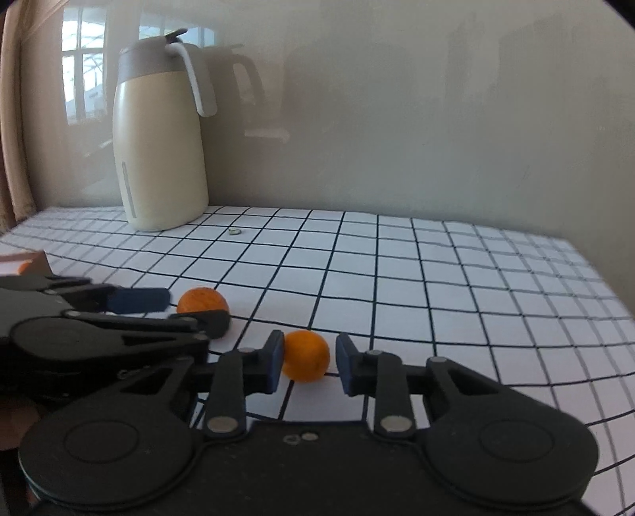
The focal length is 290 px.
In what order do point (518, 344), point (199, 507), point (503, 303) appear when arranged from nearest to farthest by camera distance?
point (199, 507) → point (518, 344) → point (503, 303)

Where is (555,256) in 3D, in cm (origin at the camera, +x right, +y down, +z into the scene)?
(34.2, -2.0, 30.9)

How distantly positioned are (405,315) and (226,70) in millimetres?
406

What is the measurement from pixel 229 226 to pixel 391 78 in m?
0.294

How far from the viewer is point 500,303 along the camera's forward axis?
0.236 metres

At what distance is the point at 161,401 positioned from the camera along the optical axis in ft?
0.200

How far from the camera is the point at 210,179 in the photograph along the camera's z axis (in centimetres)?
44.7

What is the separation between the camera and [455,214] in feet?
1.298

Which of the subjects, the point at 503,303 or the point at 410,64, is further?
the point at 410,64

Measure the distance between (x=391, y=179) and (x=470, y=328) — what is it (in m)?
0.252

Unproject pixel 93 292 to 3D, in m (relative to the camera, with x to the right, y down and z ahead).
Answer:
(-0.142, 0.014, 0.157)

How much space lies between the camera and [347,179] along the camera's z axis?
0.407 meters

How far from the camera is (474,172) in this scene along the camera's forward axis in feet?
1.170

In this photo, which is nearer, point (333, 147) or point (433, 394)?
point (433, 394)

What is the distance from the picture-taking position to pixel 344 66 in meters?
0.324

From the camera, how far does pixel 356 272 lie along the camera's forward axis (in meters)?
0.285

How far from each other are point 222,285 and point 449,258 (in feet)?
0.793

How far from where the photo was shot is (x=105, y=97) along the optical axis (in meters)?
0.396

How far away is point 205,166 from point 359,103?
0.256 metres

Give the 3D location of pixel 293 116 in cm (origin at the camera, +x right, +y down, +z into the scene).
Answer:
(-2.4, -21.4, 37.4)

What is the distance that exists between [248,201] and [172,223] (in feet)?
0.421

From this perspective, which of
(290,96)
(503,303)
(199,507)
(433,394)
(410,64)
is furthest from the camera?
(290,96)
